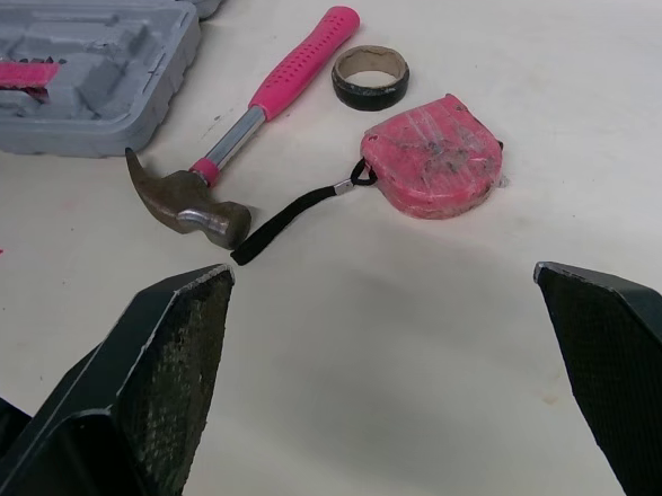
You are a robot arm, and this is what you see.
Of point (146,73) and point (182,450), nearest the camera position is point (182,450).
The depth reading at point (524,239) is 192 mm.
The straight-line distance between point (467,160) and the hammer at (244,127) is 113 mm.
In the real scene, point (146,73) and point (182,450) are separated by 248 mm, point to point.
